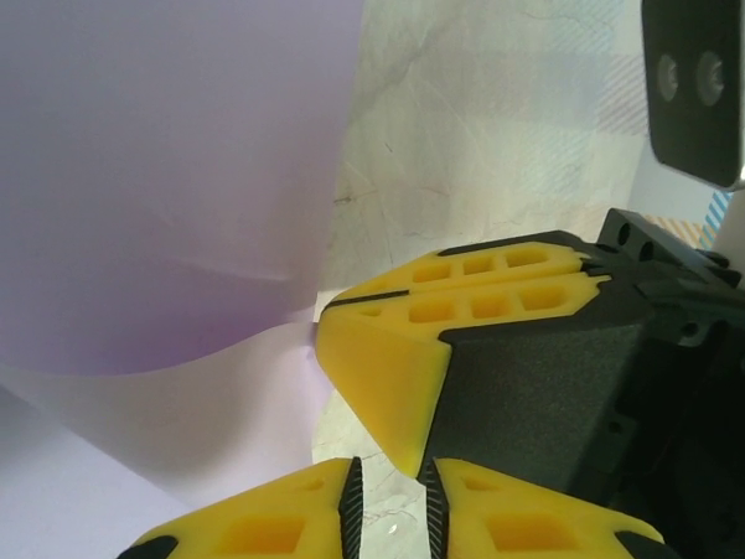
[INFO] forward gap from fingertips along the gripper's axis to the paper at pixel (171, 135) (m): 0.03
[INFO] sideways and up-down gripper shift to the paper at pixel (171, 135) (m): 0.04 left, 0.06 up
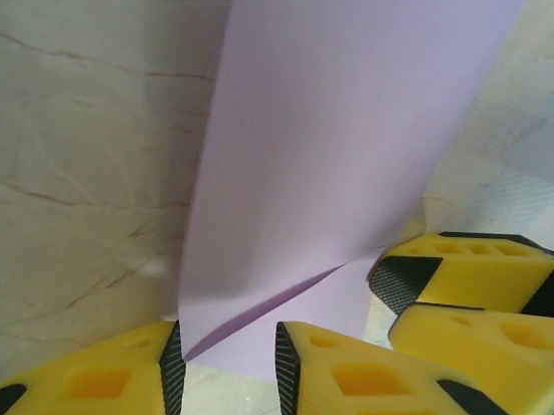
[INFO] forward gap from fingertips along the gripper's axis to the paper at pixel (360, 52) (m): 0.03
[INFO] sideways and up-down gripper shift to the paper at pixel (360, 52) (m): 0.03 right, 0.06 up
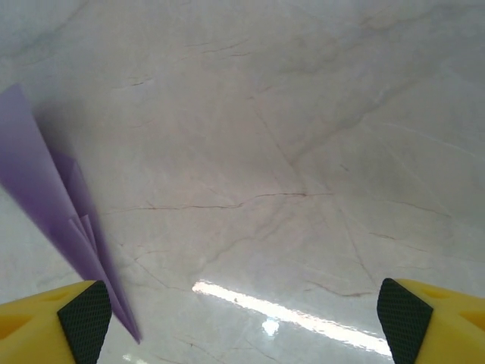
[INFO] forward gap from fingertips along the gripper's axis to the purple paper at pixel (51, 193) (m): 0.13
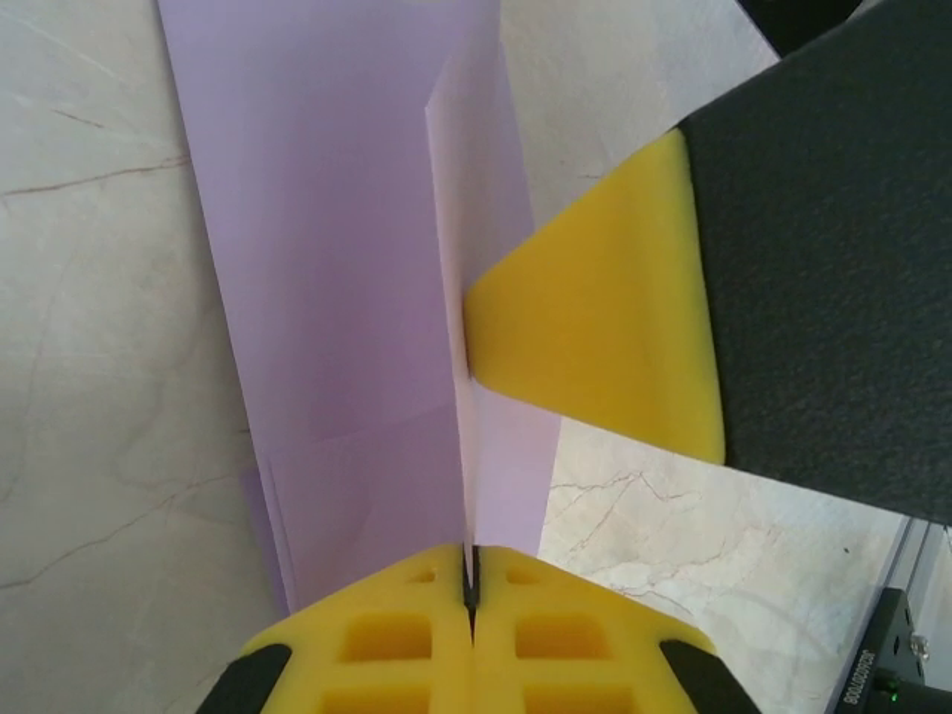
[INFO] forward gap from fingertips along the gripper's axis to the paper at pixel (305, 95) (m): 0.07
